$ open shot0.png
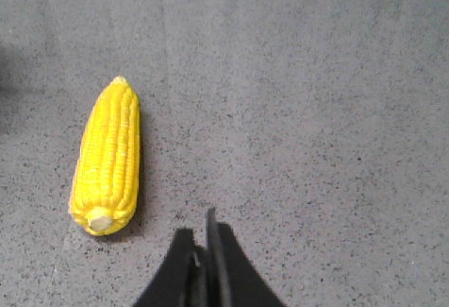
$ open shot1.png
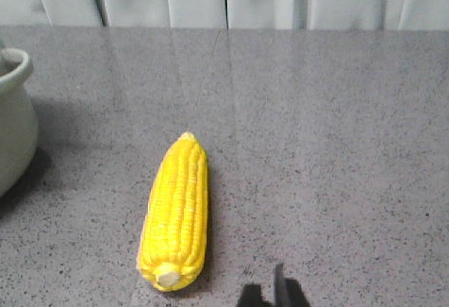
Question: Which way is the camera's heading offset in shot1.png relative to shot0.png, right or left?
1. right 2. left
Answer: 2

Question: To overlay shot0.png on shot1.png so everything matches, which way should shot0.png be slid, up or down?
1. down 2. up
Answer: 1

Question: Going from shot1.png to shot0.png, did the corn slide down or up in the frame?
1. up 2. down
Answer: 1

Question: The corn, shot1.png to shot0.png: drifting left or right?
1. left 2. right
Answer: 1

